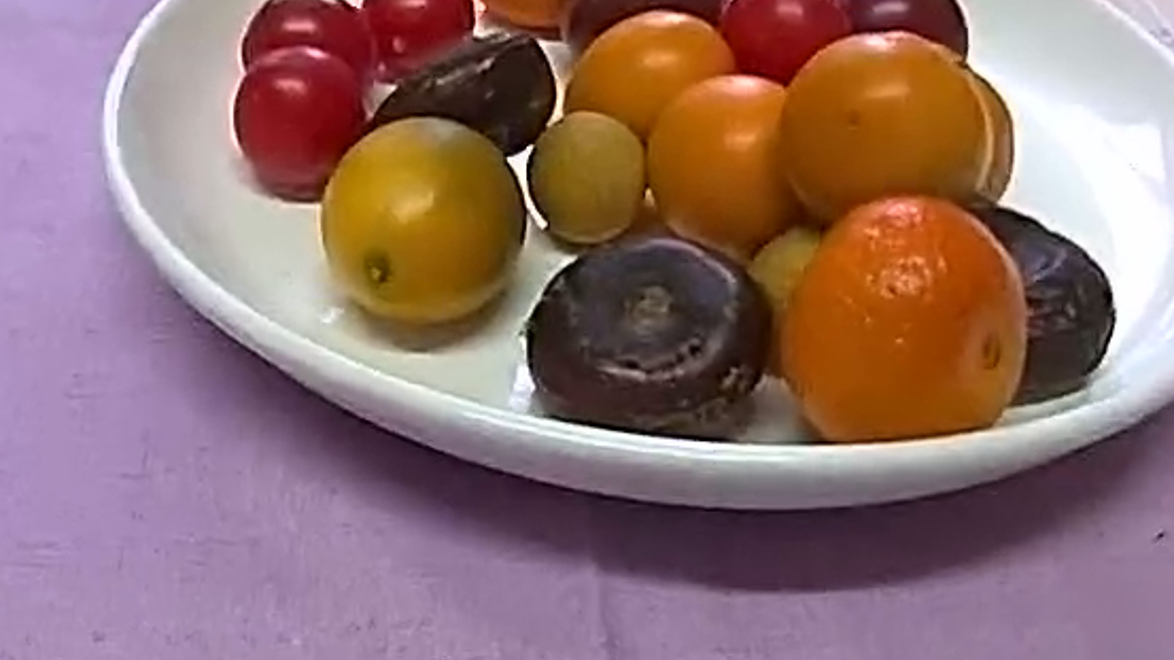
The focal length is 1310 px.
The distance from the red tomato seen at (302, 105) to the white plate seen at (1128, 162) is 195 mm.
The scene depth at the red tomato seen at (302, 105) is 267 mm.
The yellow fruit seen at (421, 209) has a width of 37 mm.
From where the picture was taken, the white plate seen at (1128, 162) is about 284 mm away.
The distance from the camera to the yellow fruit seen at (421, 209) is 227 mm.
